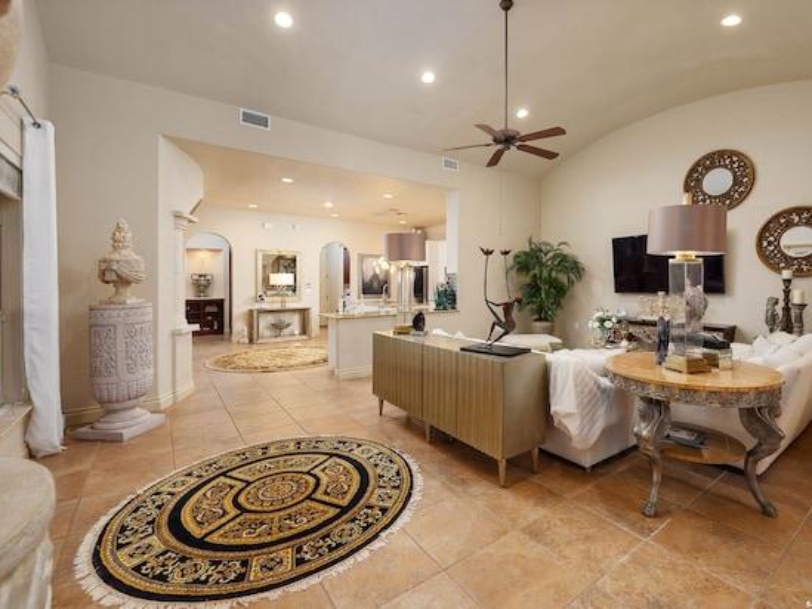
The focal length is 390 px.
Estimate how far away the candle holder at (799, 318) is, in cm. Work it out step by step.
Endpoints: (798, 302), (800, 336)
Actual size ~ 38.0 cm
Size in pixels = sqrt((800 - 798)**2 + (336 - 302)**2) = 34 px
Depth = focal length * actual size / size in pixels = 390 * 38.0 / 34 = 435.9 cm
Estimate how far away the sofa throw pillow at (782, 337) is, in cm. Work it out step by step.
Endpoints: (767, 335), (795, 340)
Actual size ~ 27.8 cm
Size in pixels = sqrt((795 - 767)**2 + (340 - 335)**2) = 28 px
Depth = focal length * actual size / size in pixels = 390 * 27.8 / 28 = 387.2 cm
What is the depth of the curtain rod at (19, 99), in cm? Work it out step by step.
Endpoints: (5, 89), (42, 125)
Actual size ~ 31.7 cm
Size in pixels = sqrt((42 - 5)**2 + (125 - 89)**2) = 52 px
Depth = focal length * actual size / size in pixels = 390 * 31.7 / 52 = 237.8 cm
